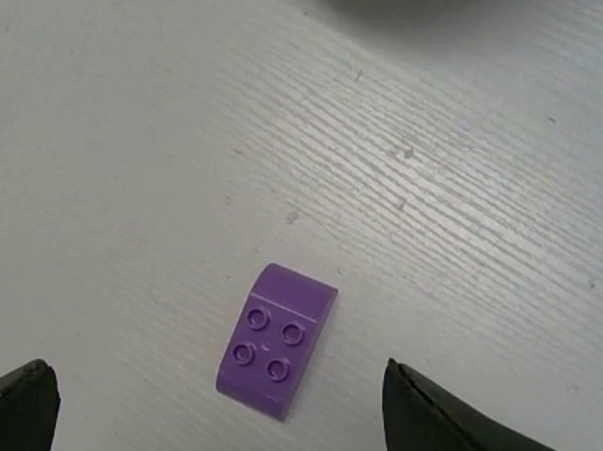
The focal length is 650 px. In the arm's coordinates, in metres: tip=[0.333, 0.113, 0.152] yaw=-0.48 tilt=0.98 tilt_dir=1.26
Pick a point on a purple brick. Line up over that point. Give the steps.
Purple brick: at (287, 305)
Spot straight below the gripper: (306, 366)
Error right in the picture ≈ -0.008 m
Error up in the picture ≈ 0.025 m
Picture right, in the arm's axes = (cos(yaw), sin(yaw)) = (cos(-0.48), sin(-0.48)) = (0.887, -0.462)
Picture up, in the arm's axes = (-sin(yaw), cos(yaw)) = (0.462, 0.887)
Move = error right * picture right + error up * picture up = -0.008 * (0.887, -0.462) + 0.025 * (0.462, 0.887) = (0.004, 0.026) m
Target = tip + move = (0.333, 0.113) + (0.004, 0.026) = (0.337, 0.139) m
Distance to move = sqrt(0.004^2 + 0.026^2) = 0.026 m
Lined up already (within 0.02 m)? 0.026 >= 0.02, so no
